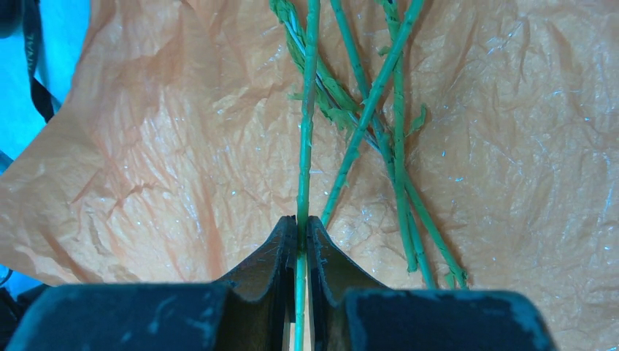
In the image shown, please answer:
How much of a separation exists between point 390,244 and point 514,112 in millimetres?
86

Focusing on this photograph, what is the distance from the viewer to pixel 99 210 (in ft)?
0.930

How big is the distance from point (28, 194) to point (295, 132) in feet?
0.883

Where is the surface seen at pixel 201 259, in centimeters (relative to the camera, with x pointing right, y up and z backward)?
(-8.9, -6.7, -25.7)

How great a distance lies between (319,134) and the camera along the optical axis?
0.568ft

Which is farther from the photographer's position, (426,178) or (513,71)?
(426,178)

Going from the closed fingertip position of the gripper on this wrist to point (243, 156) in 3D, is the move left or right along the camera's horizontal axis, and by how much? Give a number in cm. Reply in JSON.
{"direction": "left", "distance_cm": 3.9}

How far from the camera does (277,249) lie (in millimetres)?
98

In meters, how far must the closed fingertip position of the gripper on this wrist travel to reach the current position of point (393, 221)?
0.051

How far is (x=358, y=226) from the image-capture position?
0.178 metres

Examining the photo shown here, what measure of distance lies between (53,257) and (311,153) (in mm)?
276

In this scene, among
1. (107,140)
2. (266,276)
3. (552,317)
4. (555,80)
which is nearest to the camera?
(266,276)

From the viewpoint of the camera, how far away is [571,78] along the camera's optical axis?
0.362ft

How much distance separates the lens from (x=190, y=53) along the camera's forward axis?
205 mm

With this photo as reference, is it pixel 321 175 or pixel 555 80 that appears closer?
pixel 555 80

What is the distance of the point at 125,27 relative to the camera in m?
0.233

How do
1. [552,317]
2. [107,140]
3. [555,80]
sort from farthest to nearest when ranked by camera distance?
[107,140] → [552,317] → [555,80]

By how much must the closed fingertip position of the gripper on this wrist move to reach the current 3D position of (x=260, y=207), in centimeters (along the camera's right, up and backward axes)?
(-2.9, 0.1, -6.1)

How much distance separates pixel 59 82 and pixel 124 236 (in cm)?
17.3

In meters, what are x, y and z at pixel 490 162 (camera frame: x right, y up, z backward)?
(0.078, 0.006, -0.135)

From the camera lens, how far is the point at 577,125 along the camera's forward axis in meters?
0.115

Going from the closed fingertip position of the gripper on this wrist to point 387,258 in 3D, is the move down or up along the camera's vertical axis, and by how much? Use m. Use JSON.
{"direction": "down", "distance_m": 0.024}

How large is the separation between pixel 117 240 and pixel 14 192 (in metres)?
0.098

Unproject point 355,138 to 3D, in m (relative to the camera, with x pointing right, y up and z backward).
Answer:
(0.023, 0.020, -0.159)

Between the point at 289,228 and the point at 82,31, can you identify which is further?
the point at 82,31

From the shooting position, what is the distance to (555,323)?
138 mm

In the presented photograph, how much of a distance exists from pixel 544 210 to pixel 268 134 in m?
0.142
